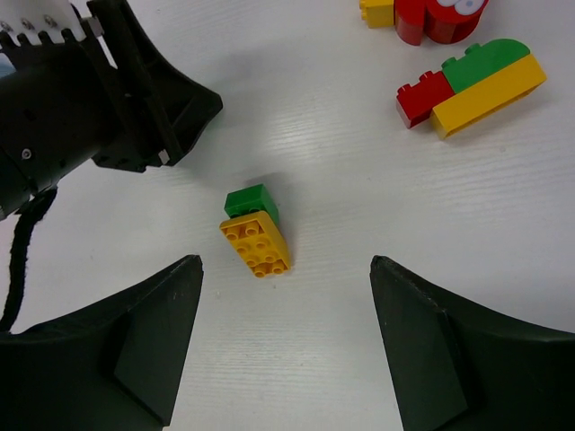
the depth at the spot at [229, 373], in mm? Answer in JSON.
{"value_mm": 311}

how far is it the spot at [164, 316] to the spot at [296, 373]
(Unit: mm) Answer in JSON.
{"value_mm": 216}

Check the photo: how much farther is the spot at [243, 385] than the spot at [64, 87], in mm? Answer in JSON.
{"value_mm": 122}

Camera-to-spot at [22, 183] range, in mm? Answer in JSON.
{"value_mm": 167}

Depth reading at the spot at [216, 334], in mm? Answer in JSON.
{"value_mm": 314}

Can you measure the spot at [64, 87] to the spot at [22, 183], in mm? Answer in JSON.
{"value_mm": 56}

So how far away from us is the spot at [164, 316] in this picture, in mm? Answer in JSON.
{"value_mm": 108}

